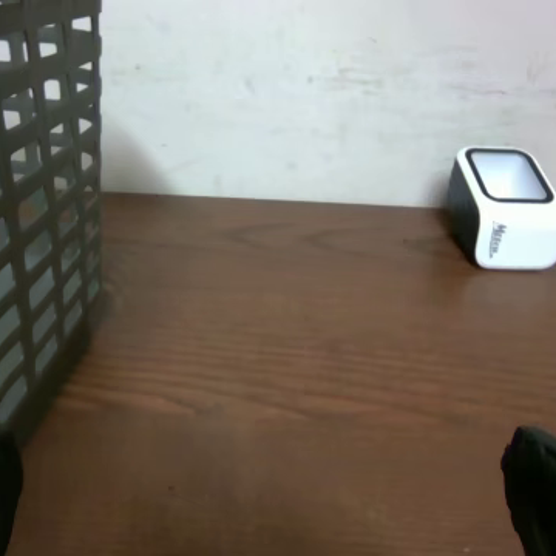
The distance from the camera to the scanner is 46.7 centimetres.
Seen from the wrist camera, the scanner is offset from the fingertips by 23.2 centimetres to the right.
